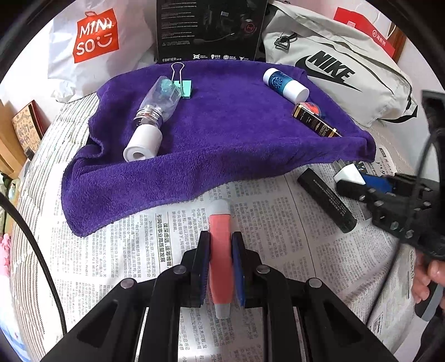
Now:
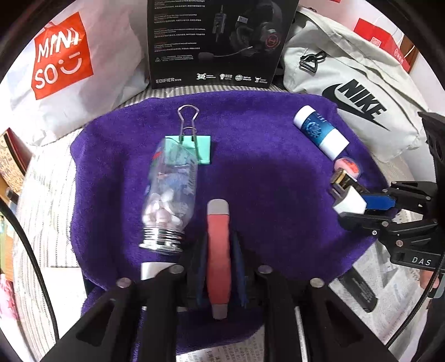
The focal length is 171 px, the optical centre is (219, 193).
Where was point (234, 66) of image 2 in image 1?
[221, 48]
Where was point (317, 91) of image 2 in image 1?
[291, 63]
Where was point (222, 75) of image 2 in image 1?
[212, 55]
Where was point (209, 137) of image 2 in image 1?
[190, 81]
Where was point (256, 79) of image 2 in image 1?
[240, 58]
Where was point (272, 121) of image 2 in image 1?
[245, 81]
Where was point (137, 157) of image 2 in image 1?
[142, 96]
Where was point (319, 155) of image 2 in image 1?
[283, 101]
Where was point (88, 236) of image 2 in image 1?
[100, 121]
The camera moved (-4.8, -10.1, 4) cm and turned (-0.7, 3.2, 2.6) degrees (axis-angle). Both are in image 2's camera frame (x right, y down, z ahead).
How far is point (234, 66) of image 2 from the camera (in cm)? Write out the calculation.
Match in image 1: (221, 48)
Lens distortion: too large to triangulate
Depth by eye ≈ 21.6 cm
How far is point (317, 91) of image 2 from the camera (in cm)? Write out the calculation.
Match in image 1: (291, 63)
Lens distortion: too large to triangulate
Depth by eye ≈ 22.2 cm
